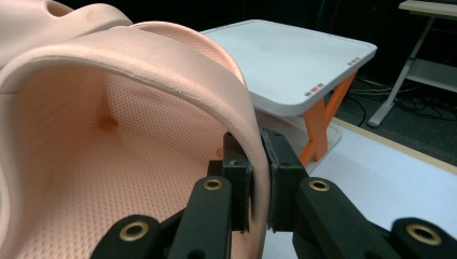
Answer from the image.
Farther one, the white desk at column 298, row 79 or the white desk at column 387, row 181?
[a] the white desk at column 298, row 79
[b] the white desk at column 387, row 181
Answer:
b
